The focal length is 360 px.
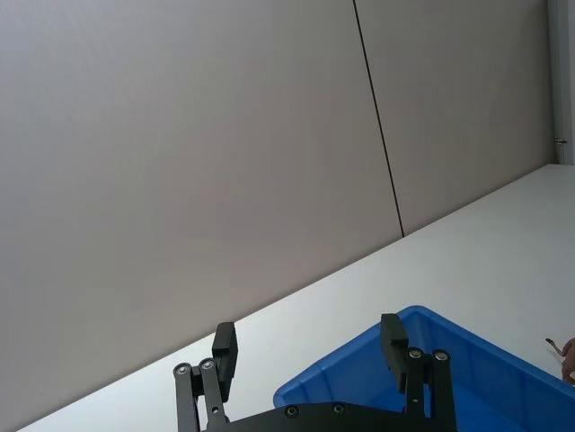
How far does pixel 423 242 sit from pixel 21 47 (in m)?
0.646

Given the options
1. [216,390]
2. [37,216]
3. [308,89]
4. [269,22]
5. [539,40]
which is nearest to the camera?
[216,390]

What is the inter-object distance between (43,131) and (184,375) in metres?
0.423

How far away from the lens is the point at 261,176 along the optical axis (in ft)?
1.808

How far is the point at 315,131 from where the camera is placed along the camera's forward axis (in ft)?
1.878

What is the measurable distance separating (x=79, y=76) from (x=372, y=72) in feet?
1.427

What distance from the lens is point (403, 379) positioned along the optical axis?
0.147m

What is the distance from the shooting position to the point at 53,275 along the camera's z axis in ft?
1.513

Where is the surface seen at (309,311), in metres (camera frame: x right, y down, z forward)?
(0.031, 0.152, 0.532)

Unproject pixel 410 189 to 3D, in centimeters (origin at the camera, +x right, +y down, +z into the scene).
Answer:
(22.7, -4.0, 66.3)

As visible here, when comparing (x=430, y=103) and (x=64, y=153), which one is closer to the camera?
(x=64, y=153)

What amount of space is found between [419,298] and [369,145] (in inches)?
10.61

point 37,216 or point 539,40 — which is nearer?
point 37,216

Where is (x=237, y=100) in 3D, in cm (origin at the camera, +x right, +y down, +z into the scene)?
(-7.5, -16.1, 51.7)

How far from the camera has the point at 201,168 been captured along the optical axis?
1.687ft

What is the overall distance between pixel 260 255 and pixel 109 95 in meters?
0.312

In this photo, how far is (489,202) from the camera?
0.699m

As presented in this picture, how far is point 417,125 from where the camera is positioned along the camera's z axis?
643mm

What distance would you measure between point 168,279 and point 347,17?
0.490 metres

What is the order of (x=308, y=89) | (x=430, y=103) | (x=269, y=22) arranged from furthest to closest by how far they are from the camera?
(x=430, y=103) > (x=308, y=89) > (x=269, y=22)

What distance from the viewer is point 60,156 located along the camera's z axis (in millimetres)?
444

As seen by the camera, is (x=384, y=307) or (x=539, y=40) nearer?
(x=384, y=307)

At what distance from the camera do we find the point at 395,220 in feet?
2.181
